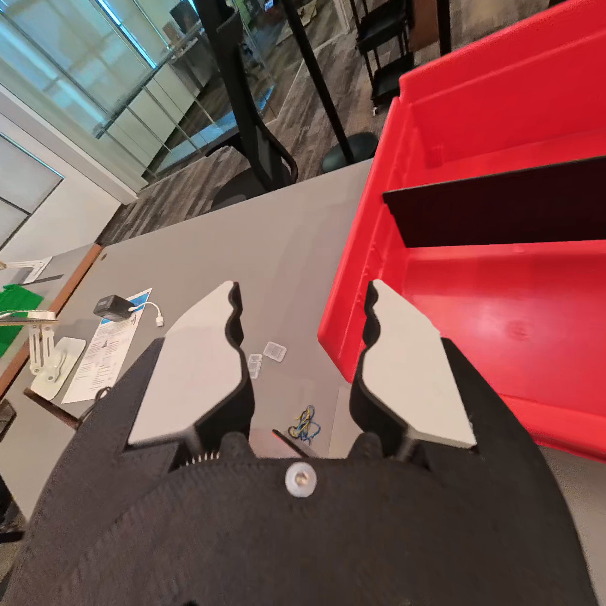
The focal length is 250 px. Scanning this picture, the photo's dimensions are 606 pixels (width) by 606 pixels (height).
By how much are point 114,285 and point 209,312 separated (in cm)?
94.4

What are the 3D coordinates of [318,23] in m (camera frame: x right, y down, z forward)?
(0.221, -3.947, 3.594)

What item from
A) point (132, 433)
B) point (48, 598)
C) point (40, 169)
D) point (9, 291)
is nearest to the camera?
point (48, 598)

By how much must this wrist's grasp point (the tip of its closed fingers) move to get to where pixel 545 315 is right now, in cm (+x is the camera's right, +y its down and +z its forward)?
(17.7, 2.0, 4.4)

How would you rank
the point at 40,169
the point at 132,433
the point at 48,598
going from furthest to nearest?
the point at 40,169 > the point at 132,433 > the point at 48,598

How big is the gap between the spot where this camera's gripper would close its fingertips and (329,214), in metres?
0.349

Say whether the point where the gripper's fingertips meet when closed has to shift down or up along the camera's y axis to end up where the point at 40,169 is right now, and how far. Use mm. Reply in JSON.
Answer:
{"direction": "up", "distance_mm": 1812}

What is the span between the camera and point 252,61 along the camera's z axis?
3620mm

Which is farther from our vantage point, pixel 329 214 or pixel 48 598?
pixel 329 214

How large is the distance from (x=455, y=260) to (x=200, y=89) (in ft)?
21.650

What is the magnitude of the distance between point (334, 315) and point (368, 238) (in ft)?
0.242

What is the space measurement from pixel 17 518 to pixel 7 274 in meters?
1.762

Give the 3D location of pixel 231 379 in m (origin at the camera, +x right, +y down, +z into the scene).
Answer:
(-0.021, 0.022, 0.073)

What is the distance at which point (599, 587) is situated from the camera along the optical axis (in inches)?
4.99

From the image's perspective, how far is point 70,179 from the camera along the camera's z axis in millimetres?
3687

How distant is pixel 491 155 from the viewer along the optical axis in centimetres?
27.4

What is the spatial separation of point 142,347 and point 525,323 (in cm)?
65.1

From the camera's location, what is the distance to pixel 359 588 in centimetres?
3.7

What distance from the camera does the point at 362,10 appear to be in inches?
116.90

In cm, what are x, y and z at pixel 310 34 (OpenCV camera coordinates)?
(10.4, -374.5, 355.1)

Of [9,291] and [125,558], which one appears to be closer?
[125,558]

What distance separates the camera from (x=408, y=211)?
0.709ft

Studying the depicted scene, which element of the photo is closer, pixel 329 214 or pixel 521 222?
pixel 521 222

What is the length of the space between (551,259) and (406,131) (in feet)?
0.578

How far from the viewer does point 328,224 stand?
44.4cm

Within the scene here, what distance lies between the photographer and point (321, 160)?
1864 mm

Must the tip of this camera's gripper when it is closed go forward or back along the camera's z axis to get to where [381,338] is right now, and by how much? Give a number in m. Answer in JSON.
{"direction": "back", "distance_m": 0.055}
